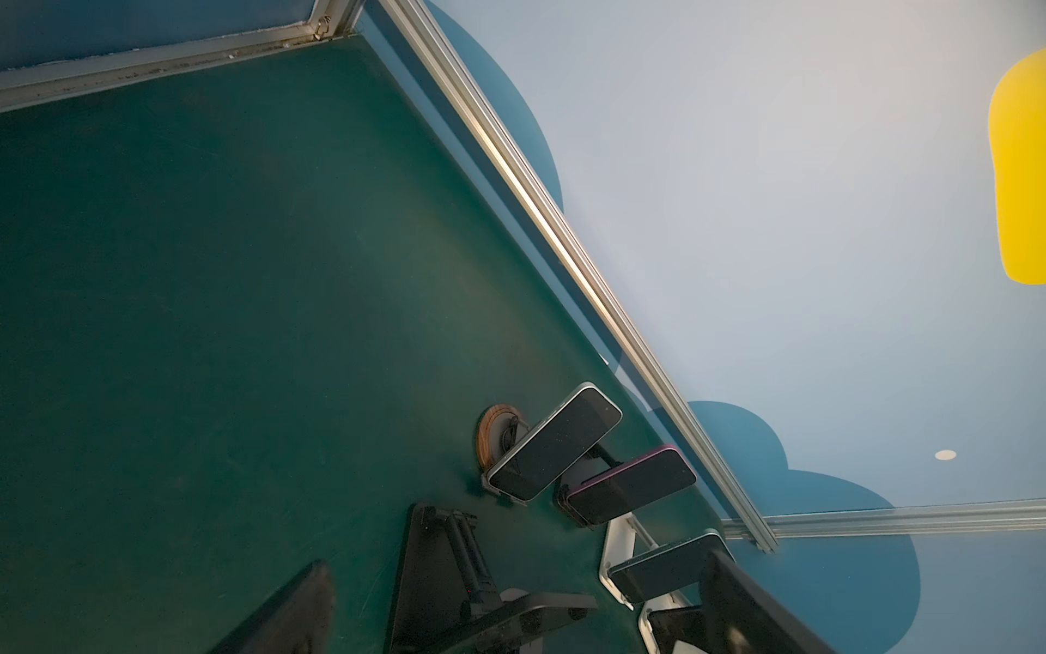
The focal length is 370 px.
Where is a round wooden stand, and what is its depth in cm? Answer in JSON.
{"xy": [491, 440], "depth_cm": 39.4}
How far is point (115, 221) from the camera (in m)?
0.23
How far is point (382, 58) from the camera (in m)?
0.45
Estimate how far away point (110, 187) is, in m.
0.23
